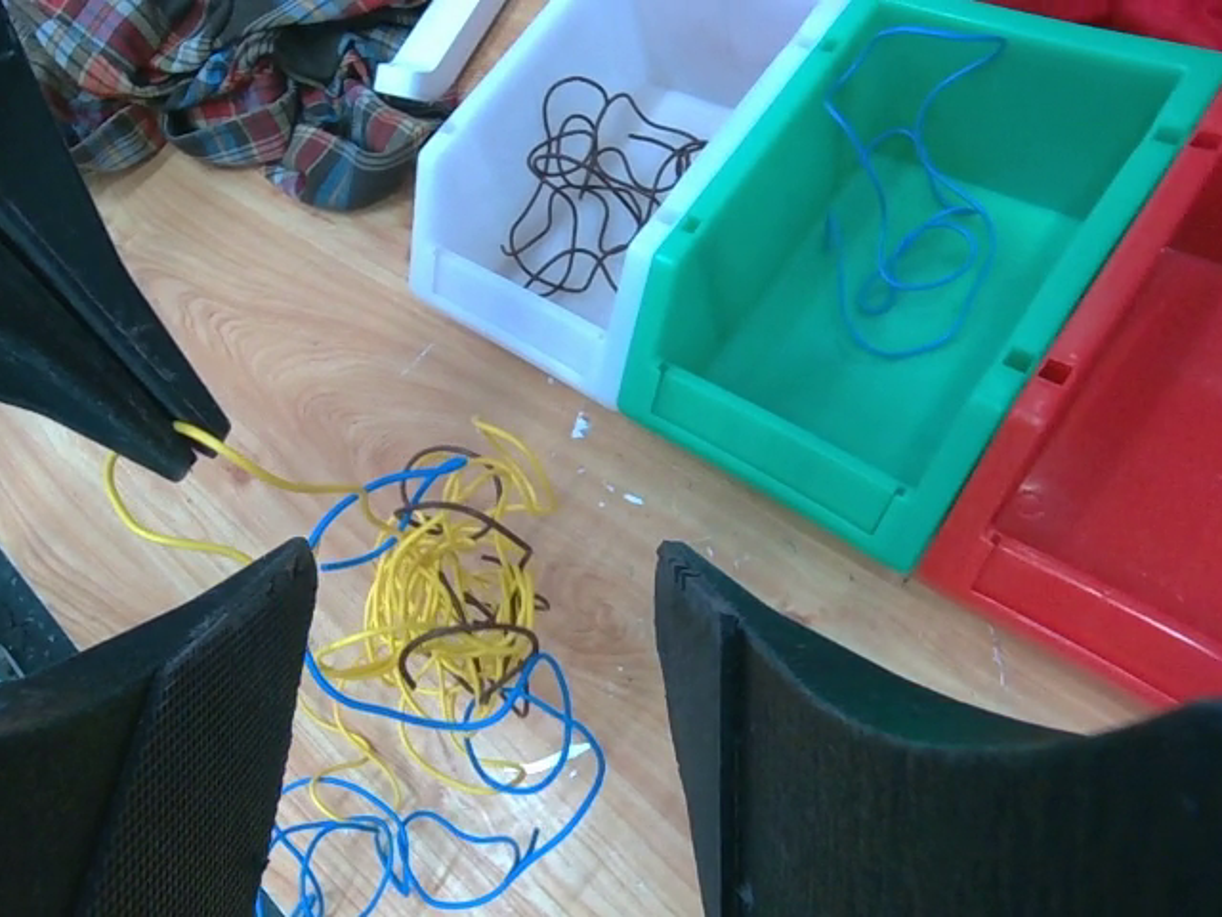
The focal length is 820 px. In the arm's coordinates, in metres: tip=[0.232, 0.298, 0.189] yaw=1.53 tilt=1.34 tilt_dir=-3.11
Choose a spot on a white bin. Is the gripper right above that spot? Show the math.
White bin: at (703, 58)
Spot straight below the gripper: (650, 714)
Gap right in the picture: about 0.050 m
Gap up in the picture: about 0.288 m
Picture right, in the arm's axes = (cos(yaw), sin(yaw)) = (cos(1.53), sin(1.53)) = (0.041, 0.999)
Picture up, in the arm's axes = (-sin(yaw), cos(yaw)) = (-0.999, 0.041)
Move = gap right * picture right + gap up * picture up = 0.050 * (0.041, 0.999) + 0.288 * (-0.999, 0.041) = (-0.286, 0.062) m
Target = tip + move = (0.232, 0.298) + (-0.286, 0.062) = (-0.054, 0.360) m
Distance to move = sqrt((-0.286)^2 + 0.062^2) = 0.293 m
Lined up (within 0.02 m)? 0.293 >= 0.02, so no
